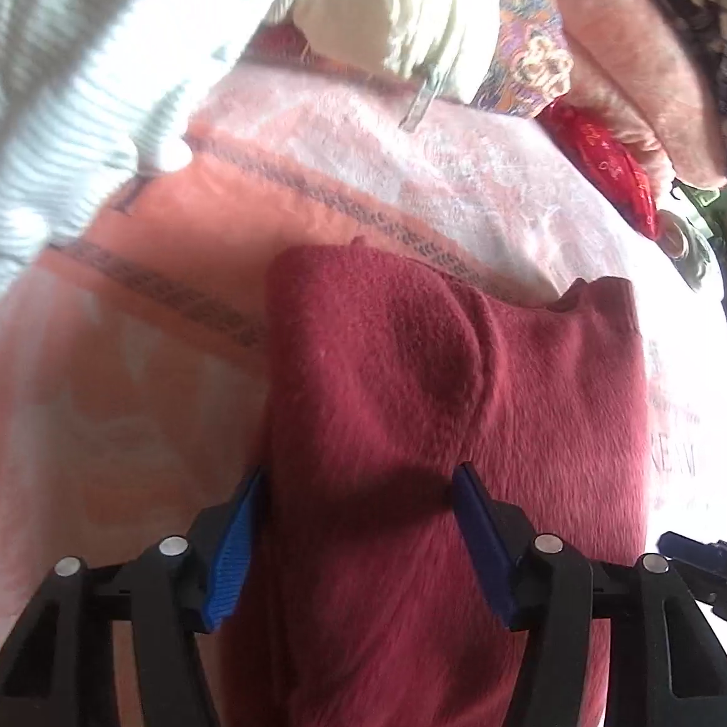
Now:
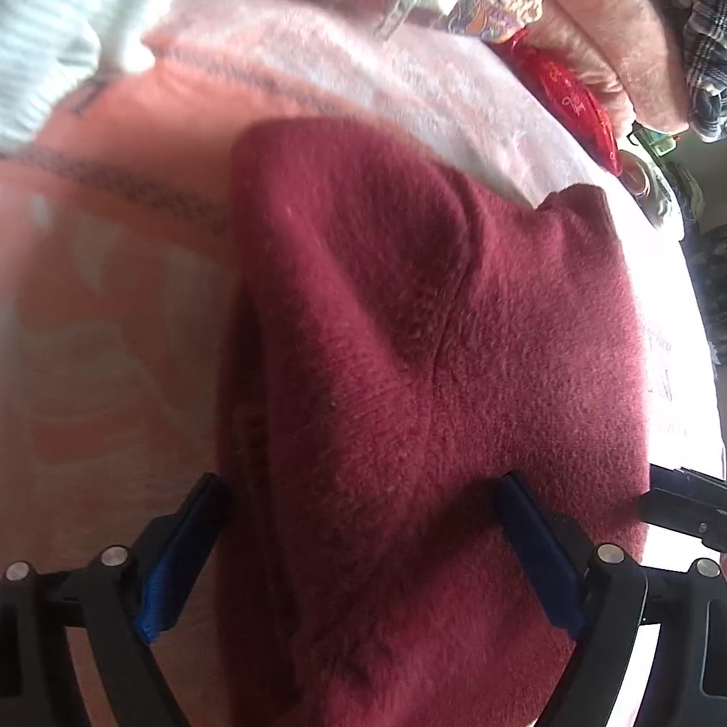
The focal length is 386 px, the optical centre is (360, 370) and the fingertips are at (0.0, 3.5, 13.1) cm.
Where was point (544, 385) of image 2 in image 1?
[538, 502]
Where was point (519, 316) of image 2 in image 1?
[523, 439]
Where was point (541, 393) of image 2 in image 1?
[533, 510]
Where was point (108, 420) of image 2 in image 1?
[148, 497]
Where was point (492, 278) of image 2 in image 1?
[501, 406]
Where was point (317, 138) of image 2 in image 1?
[350, 273]
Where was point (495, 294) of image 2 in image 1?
[502, 421]
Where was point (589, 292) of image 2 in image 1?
[598, 402]
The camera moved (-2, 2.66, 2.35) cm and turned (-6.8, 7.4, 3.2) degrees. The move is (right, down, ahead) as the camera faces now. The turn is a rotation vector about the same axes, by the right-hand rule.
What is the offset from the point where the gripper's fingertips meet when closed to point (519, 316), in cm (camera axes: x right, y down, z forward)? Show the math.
Match in image 1: (523, 439)
Lens distortion: small
With the camera's turn undone = (523, 439) rotated by (6.8, -7.4, -3.2) degrees = (467, 383)
Disparity in y = 383 - 316 = 67 px
Pixels from centre = 383 - 370 = 13 px
Depth = (focal length × move down - pixels from centre × move ahead) / disparity = (386 × 2.66 - 13 × 2.35) / 67 = (1026.76 - 30.55) / 67 = 996.21 / 67 = 14.9 cm
Right of the camera ≈ 6.6 cm
Down from the camera ≈ -2.3 cm
Offset = (right, down, depth) - fingertips = (6.6, -2.3, 14.9) - (0.0, 3.5, 13.1) = (6.6, -5.8, 1.8) cm
Between the fingers? no
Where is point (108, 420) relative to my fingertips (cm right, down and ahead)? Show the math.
Match in image 1: (148, 497)
Lens distortion: too large to triangulate
Estimated depth ≈ 11.1 cm
Right of the camera ≈ -8.6 cm
Down from the camera ≈ 1.7 cm
Offset = (right, down, depth) - fingertips = (-8.6, 1.7, 11.1) - (0.0, 3.5, 13.1) = (-8.6, -1.8, -2.0) cm
Between the fingers? no
